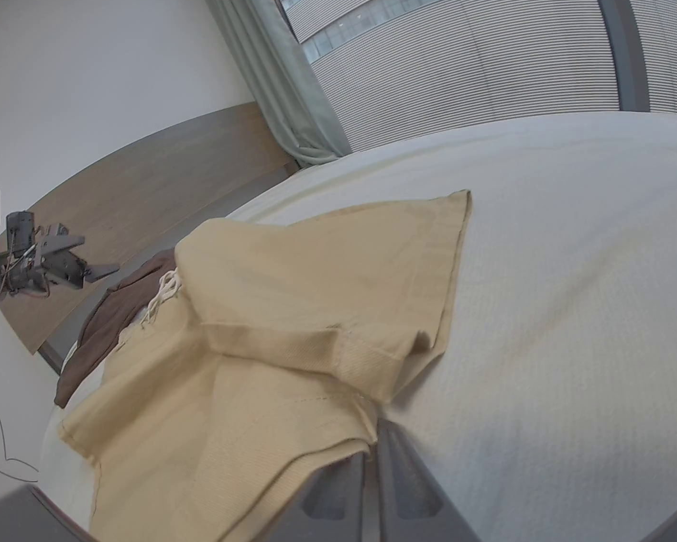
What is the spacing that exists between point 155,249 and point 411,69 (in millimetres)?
1273

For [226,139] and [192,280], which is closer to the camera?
[192,280]

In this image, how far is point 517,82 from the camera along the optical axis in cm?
68.5

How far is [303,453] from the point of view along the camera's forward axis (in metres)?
0.067

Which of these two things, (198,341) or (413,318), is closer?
(413,318)

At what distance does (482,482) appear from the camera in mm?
51

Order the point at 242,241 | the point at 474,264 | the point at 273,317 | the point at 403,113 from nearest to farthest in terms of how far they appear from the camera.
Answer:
the point at 273,317
the point at 474,264
the point at 242,241
the point at 403,113

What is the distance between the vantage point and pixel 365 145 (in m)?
1.203

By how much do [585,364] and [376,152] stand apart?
0.942 metres

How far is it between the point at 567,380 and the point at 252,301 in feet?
0.487

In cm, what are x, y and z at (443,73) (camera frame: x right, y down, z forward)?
(40.9, -83.5, 82.3)

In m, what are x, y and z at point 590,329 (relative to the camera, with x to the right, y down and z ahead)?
(0.102, 0.022, 0.068)

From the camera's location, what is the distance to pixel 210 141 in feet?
3.314

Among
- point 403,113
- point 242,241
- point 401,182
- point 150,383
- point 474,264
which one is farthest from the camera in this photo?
point 403,113

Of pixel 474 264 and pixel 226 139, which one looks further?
pixel 226 139

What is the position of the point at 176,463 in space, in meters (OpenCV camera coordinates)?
(-0.098, 0.107, 0.105)

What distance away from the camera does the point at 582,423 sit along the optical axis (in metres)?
0.047

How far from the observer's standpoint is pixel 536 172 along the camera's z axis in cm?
21.0

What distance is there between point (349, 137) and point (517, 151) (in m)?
1.083

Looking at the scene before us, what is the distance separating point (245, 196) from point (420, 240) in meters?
1.133

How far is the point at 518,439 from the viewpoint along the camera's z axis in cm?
5.5

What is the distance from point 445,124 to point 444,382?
1.180m

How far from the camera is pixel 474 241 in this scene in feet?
0.506
